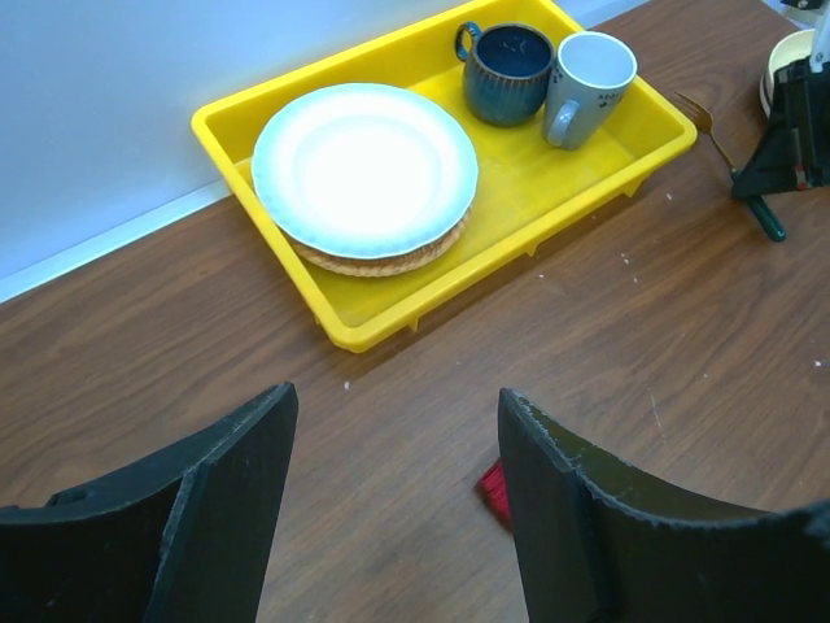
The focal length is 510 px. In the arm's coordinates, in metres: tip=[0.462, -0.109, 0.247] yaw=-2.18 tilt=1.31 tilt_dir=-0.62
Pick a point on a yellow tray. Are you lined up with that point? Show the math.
Yellow tray: at (537, 188)
Spot straight below the gripper: (393, 499)
Error right in the image ≈ 0.129 m
Error up in the image ≈ 0.277 m
Image right, in the arm's axes = (cos(yaw), sin(yaw)) = (cos(-2.18), sin(-2.18)) = (-0.572, -0.820)
Image up, in the arm's axes = (-sin(yaw), cos(yaw)) = (0.820, -0.572)
Move = error right × image right + error up × image up = 0.129 × (-0.572, -0.820) + 0.277 × (0.820, -0.572) = (0.153, -0.264) m
Target = tip + move = (0.462, -0.109) + (0.153, -0.264) = (0.615, -0.373) m
Distance to move = √(0.153² + (-0.264)²) = 0.305 m
Lined up (within 0.02 m)? 0.305 ≥ 0.02, so no
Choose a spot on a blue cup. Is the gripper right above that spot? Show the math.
Blue cup: at (509, 59)
Spot straight below the gripper: (393, 499)
Error right in the image ≈ 0.100 m
Error up in the image ≈ 0.389 m
Image right, in the arm's axes = (cos(yaw), sin(yaw)) = (cos(-2.18), sin(-2.18)) = (-0.572, -0.820)
Image up, in the arm's axes = (-sin(yaw), cos(yaw)) = (0.820, -0.572)
Move = error right × image right + error up × image up = 0.100 × (-0.572, -0.820) + 0.389 × (0.820, -0.572) = (0.262, -0.305) m
Target = tip + move = (0.462, -0.109) + (0.262, -0.305) = (0.724, -0.414) m
Distance to move = √(0.262² + (-0.305)²) = 0.402 m
Lined up (within 0.02 m)? 0.402 ≥ 0.02, so no
